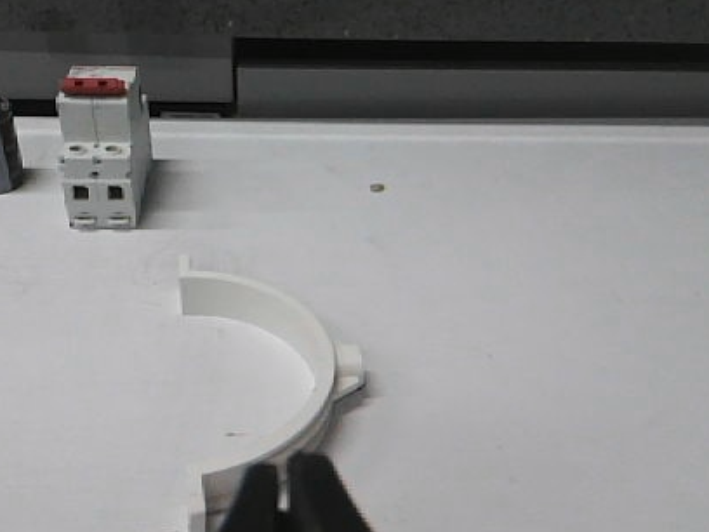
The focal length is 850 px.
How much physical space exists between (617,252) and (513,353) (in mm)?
106

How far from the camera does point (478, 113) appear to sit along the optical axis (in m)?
0.581

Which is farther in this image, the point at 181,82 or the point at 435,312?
the point at 181,82

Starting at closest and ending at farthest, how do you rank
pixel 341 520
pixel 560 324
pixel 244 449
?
pixel 341 520 → pixel 244 449 → pixel 560 324

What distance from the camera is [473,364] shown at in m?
0.371

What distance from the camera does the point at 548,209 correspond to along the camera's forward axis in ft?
1.578

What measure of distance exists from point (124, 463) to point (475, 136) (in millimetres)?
329

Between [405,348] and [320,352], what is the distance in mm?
48

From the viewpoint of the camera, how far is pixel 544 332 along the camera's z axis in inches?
15.37

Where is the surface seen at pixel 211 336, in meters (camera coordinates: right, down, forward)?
(-0.063, 0.031, 0.374)

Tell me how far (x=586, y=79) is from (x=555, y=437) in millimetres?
308

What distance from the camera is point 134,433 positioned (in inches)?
12.70

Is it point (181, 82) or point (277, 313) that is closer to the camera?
point (277, 313)

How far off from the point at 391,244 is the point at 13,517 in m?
0.231

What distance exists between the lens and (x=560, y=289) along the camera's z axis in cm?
41.9

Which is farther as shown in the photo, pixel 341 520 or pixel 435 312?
pixel 435 312

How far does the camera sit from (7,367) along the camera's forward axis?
0.347m

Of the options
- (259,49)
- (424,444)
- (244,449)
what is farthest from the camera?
(259,49)

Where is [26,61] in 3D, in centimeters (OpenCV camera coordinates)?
(-20.5, -12.8, 52.7)

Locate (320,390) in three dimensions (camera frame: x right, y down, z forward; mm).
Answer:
(-13, 47, 322)

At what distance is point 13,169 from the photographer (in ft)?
1.497

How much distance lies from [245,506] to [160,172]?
41.5 cm

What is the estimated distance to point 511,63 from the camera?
564mm
